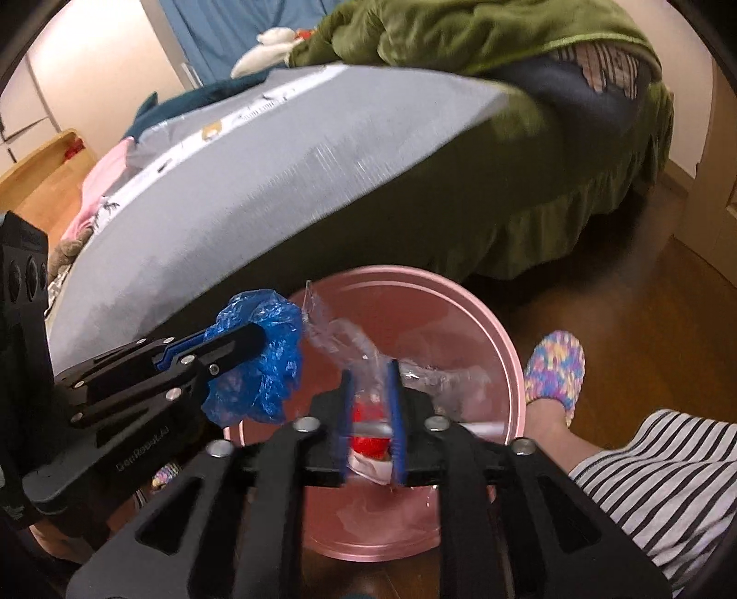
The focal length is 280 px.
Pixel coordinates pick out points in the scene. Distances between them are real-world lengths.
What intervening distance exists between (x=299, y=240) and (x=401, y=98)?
0.185 m

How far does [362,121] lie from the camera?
231 mm

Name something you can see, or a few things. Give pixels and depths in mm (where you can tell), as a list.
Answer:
- blue plastic bag (258,369): 142 mm
- clear plastic wrapper (350,341)
- multicoloured slipper (555,369): 324 mm
- pink bin (502,350): 195 mm

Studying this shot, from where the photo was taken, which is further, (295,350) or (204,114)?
(204,114)

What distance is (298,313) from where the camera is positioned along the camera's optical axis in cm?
15.5

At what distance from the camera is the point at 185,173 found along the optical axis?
0.386 meters

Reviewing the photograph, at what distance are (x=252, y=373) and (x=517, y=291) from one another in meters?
0.521

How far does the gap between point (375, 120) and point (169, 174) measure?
49.8cm

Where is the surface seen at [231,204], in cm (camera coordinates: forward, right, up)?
(22.8, -12.7, 9.0)

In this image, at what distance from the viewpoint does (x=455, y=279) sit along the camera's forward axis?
1.289 ft

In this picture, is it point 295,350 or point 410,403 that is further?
point 295,350

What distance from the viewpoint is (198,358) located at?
0.344 ft

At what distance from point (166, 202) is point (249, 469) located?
0.417 meters

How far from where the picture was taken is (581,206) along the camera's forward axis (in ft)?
1.220

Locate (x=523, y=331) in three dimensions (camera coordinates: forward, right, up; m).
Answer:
(0.464, 0.284, -0.053)

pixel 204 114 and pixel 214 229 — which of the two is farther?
pixel 204 114

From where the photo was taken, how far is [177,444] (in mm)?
65

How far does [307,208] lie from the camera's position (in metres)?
0.222
